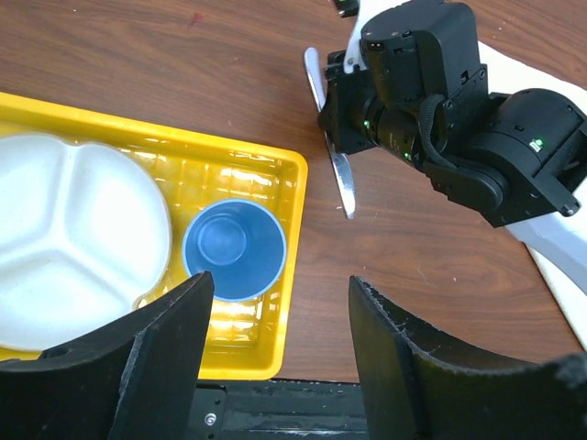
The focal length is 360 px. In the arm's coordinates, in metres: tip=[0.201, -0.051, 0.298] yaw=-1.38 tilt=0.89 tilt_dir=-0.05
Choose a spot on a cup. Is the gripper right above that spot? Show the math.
Cup: at (235, 238)
Spot straight below the gripper: (221, 246)
Gap right in the picture: about 0.016 m
Gap up in the picture: about 0.008 m
Picture right, in the arm's axes = (cos(yaw), sin(yaw)) = (cos(-1.38), sin(-1.38)) = (0.190, -0.982)
Picture up, in the arm's axes = (-sin(yaw), cos(yaw)) = (0.982, 0.190)
Move = gap right * picture right + gap up * picture up = 0.016 * (0.190, -0.982) + 0.008 * (0.982, 0.190) = (0.011, -0.014) m
Target = tip + move = (0.201, -0.051) + (0.011, -0.014) = (0.212, -0.065) m
Distance to move = sqrt(0.011^2 + (-0.014)^2) = 0.018 m
Lined up (within 0.02 m)? 0.018 < 0.02, so yes
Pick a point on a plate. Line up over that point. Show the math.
Plate: at (86, 225)
Spot straight below the gripper: (221, 246)
Gap right in the picture: about -0.136 m
Gap up in the picture: about 0.023 m
Picture right, in the arm's axes = (cos(yaw), sin(yaw)) = (cos(-1.38), sin(-1.38)) = (0.190, -0.982)
Picture up, in the arm's axes = (-sin(yaw), cos(yaw)) = (0.982, 0.190)
Move = gap right * picture right + gap up * picture up = -0.136 * (0.190, -0.982) + 0.023 * (0.982, 0.190) = (-0.003, 0.138) m
Target = tip + move = (0.201, -0.051) + (-0.003, 0.138) = (0.198, 0.087) m
Distance to move = sqrt((-0.003)^2 + 0.138^2) = 0.138 m
Lined up to begin with (within 0.02 m)? 0.138 >= 0.02, so no
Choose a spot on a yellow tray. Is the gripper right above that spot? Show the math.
Yellow tray: at (198, 169)
Spot straight below the gripper: (221, 246)
Gap right in the picture: about -0.027 m
Gap up in the picture: about 0.089 m
Picture right, in the arm's axes = (cos(yaw), sin(yaw)) = (cos(-1.38), sin(-1.38)) = (0.190, -0.982)
Picture up, in the arm's axes = (-sin(yaw), cos(yaw)) = (0.982, 0.190)
Move = gap right * picture right + gap up * picture up = -0.027 * (0.190, -0.982) + 0.089 * (0.982, 0.190) = (0.082, 0.043) m
Target = tip + move = (0.201, -0.051) + (0.082, 0.043) = (0.283, -0.008) m
Distance to move = sqrt(0.082^2 + 0.043^2) = 0.093 m
Lined up (within 0.02 m)? 0.093 >= 0.02, so no
